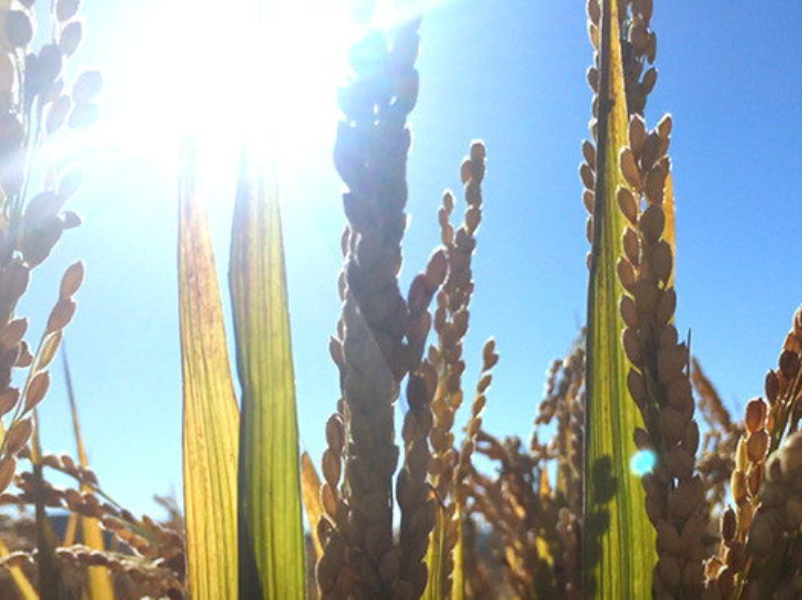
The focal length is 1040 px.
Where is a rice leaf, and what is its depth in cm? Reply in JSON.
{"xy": [266, 394], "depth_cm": 22.2}
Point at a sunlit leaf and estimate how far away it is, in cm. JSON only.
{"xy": [312, 501], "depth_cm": 29.5}
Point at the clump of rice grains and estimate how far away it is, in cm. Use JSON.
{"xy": [452, 361], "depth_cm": 27.4}
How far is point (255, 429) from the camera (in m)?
0.219
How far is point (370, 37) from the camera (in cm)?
18.7
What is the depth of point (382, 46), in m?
0.188
